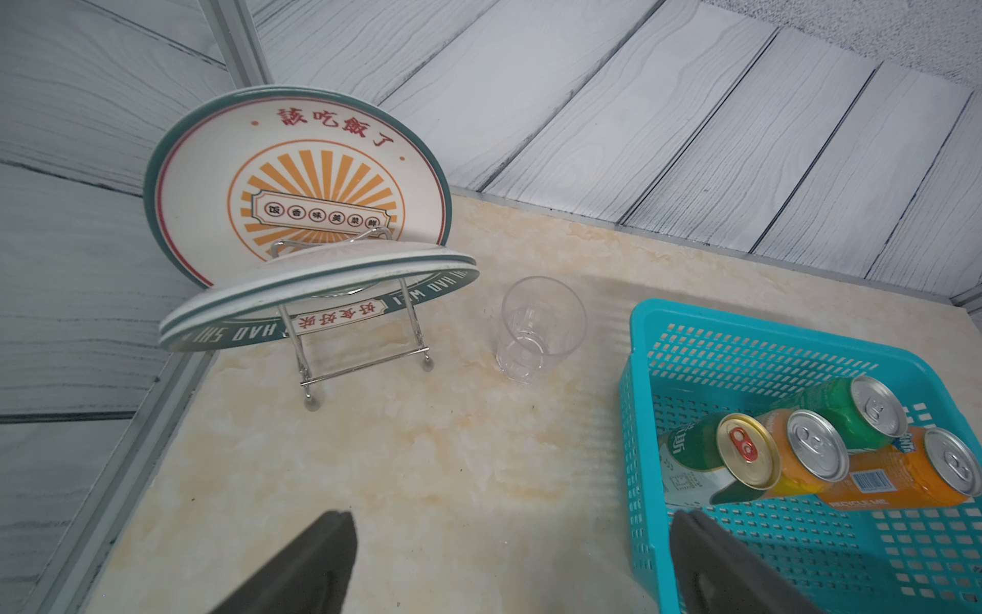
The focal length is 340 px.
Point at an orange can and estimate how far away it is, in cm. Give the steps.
Pixel: (891, 474)
Endpoints: (898, 438), (901, 508)
Size in pixels = sqrt((901 - 898)^2 + (508 - 438)^2) = 70 px
Real size ≈ 6.1 cm
Distance = focal length * real size / size in pixels = 340 * 6.1 / 70 = 29.6 cm
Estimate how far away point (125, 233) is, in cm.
29.7
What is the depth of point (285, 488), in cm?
29.2
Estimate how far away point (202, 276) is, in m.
0.25
